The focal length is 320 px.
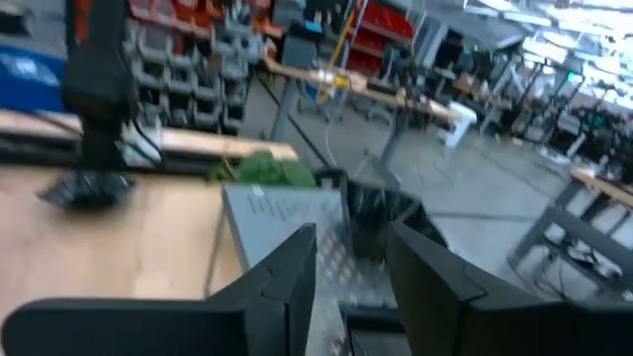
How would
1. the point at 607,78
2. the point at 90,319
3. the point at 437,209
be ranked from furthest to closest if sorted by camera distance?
the point at 607,78, the point at 437,209, the point at 90,319

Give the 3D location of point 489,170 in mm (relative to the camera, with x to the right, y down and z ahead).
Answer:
(2346, -127, 4366)

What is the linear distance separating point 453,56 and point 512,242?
360.9 cm

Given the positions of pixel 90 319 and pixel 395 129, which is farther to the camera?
pixel 395 129

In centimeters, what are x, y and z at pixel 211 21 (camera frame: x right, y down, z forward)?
(-62.2, -92.5, 185.5)

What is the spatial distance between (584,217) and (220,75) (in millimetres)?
2860

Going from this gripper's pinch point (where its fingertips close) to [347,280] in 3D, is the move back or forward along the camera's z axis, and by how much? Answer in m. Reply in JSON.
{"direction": "forward", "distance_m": 0.127}

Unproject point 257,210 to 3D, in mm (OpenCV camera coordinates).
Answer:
(-52, 26, 274)

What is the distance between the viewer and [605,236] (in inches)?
76.30

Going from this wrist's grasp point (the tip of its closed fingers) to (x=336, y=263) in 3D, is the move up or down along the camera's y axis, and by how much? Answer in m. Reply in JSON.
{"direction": "down", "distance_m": 0.046}

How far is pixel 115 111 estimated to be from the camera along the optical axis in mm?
452

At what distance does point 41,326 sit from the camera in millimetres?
35

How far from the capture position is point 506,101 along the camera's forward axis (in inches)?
212.19

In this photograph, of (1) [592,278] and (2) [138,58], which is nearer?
(2) [138,58]

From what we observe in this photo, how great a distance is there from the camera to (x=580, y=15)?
465.7cm

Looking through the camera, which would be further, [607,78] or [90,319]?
[607,78]

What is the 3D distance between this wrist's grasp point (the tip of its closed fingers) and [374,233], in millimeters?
155

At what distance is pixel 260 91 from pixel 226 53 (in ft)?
6.940

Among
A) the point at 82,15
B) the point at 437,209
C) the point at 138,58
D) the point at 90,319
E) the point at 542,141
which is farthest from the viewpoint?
the point at 542,141

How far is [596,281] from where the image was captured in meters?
2.115

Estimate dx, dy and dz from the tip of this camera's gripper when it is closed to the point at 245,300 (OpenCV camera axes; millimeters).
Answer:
(-23, 3, -52)

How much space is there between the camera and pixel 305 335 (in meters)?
0.080

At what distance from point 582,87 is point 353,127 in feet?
12.397

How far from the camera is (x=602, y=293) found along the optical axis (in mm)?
2197

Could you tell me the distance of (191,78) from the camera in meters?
1.968

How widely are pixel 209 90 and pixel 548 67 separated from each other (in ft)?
17.778

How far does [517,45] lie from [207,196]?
613.2 centimetres
